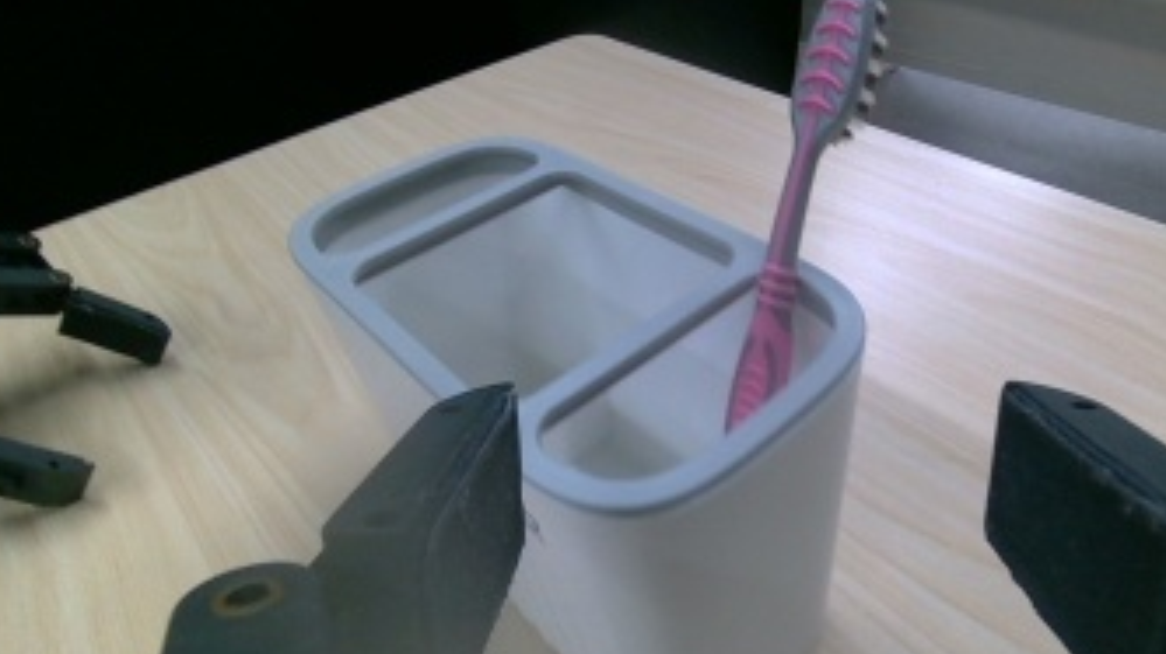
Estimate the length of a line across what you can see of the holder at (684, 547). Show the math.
True span ≈ 17.5 cm
Edges: (476, 140), (814, 642)
Apparent span = √((814 − 476)² + (642 − 140)²) = 605 px
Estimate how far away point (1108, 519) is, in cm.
7.6
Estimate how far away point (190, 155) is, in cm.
100.3
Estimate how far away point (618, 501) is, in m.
0.12
